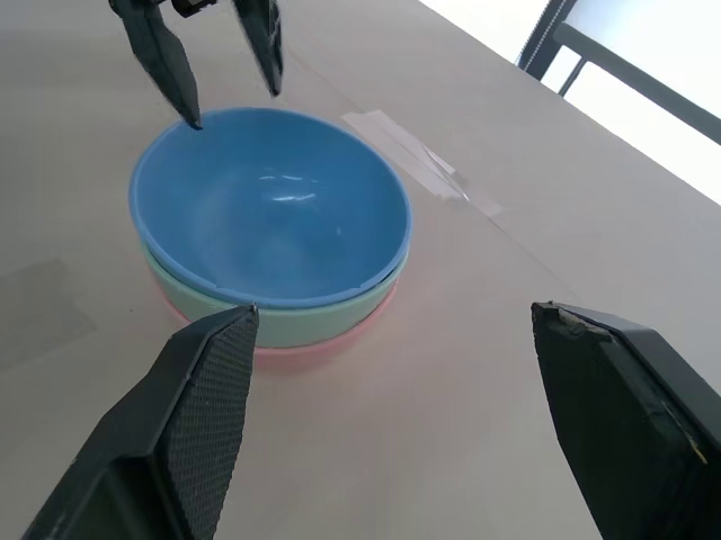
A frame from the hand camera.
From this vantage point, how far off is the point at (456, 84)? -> 60cm
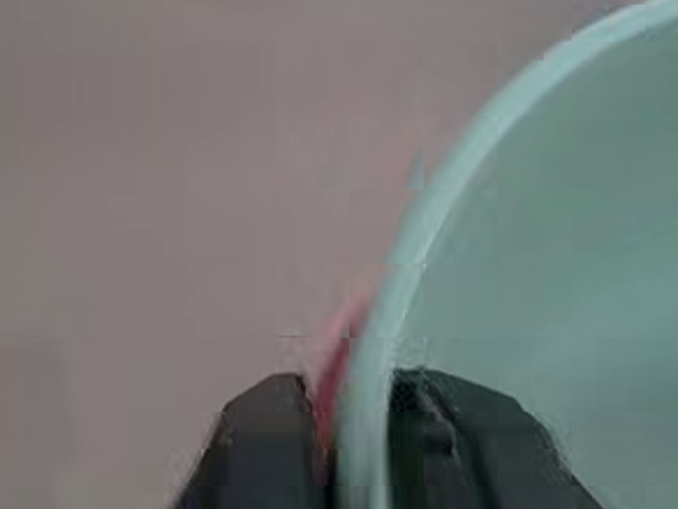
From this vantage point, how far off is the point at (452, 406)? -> 8cm
